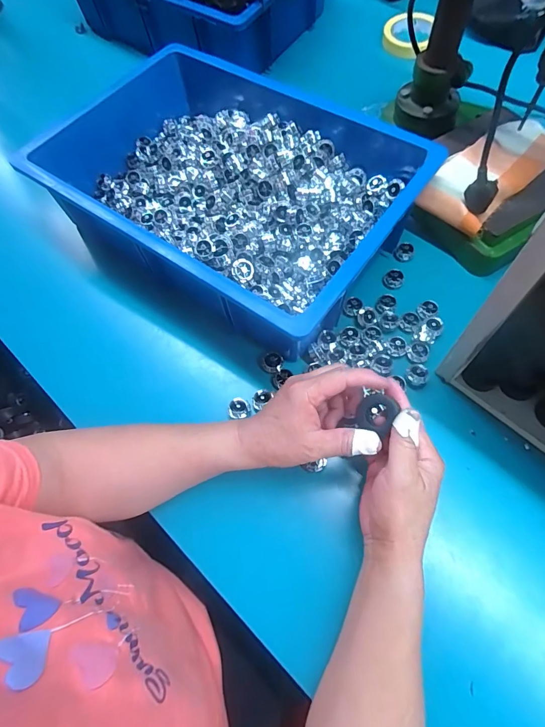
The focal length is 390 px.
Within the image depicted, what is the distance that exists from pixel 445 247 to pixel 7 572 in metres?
0.55

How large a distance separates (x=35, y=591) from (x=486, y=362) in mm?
441

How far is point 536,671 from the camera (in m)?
0.33

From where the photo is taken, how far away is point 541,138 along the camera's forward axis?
502 mm

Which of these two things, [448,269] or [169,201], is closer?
[448,269]

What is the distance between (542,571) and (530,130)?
1.737 ft

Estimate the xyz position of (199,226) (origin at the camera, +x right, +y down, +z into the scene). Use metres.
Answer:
(-0.100, -0.187, 0.529)

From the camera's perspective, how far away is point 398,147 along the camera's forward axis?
0.50 metres

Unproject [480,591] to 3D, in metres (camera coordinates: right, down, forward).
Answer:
(0.197, 0.215, 0.366)

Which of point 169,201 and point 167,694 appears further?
point 169,201

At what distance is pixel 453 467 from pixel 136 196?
1.797 ft

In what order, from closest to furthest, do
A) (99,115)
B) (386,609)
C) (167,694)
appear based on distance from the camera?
(167,694) → (386,609) → (99,115)

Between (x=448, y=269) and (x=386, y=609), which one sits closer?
(x=386, y=609)

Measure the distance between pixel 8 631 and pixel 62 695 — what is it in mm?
46

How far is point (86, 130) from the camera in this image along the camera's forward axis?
725 millimetres

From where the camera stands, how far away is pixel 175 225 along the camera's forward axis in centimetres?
52.8

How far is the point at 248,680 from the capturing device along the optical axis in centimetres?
45.7

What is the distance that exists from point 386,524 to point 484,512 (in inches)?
6.30

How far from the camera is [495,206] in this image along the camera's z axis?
18.98 inches

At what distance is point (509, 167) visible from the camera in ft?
1.62

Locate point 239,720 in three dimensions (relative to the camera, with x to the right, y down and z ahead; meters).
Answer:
(-0.038, 0.408, 0.442)

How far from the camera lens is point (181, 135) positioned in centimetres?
56.6

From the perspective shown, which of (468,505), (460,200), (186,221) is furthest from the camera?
(186,221)
